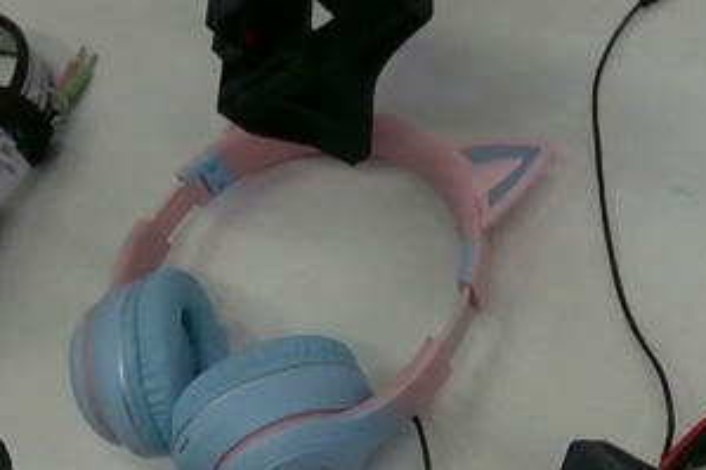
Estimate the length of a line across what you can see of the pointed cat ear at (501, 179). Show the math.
Real span ~ 3.1 cm
Endpoints: (477, 187), (545, 166)
Span in pixels = sqrt((545 - 477)**2 + (187 - 166)**2) = 71 px
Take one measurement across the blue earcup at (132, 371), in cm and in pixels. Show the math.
Real span ~ 8.5 cm
Endpoints: (97, 431), (190, 274)
Span in pixels = sqrt((190 - 97)**2 + (431 - 274)**2) = 182 px
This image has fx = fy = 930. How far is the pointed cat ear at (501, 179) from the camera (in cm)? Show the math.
Depth = focal length * real span / span in pixels = 930 * 3.1 / 71 = 40.6 cm
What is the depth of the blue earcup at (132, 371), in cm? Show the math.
Depth = focal length * real span / span in pixels = 930 * 8.5 / 182 = 43.4 cm
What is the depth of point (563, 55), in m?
0.456
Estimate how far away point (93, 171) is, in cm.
54.1
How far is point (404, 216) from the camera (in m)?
0.457
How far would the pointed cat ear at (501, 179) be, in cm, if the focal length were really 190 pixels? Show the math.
Depth = focal length * real span / span in pixels = 190 * 3.1 / 71 = 8.3 cm
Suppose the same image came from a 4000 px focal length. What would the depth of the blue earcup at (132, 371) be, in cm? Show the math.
Depth = focal length * real span / span in pixels = 4000 * 8.5 / 182 = 186.8 cm
